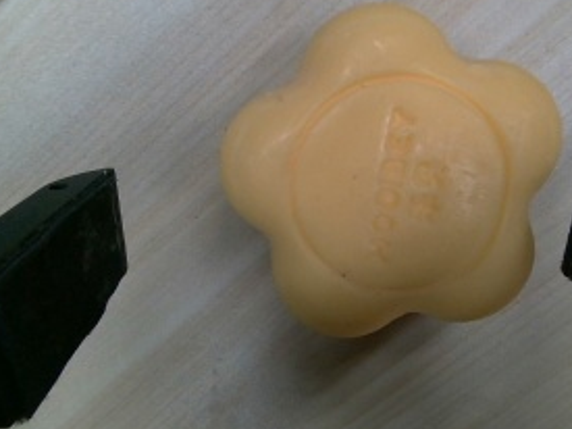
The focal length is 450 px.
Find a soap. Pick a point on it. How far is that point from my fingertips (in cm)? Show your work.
Where the fingertips would meet: pixel (354, 193), depth ≈ 11.2 cm
Soap: pixel (390, 159), depth ≈ 7.8 cm
Forward = object depth - fingertip depth = 7.8 - 11.2 = -3.4 cm
Right of the fingertips ≈ 0.3 cm
Down from the fingertips ≈ -0.7 cm
Total distance = √(forward² + right² + down²) = √((-3.4)² + 0.3² + (-0.7)²) = 3.5 cm
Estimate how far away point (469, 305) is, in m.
0.084
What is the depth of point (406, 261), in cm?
8.1
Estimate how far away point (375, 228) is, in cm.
8.0
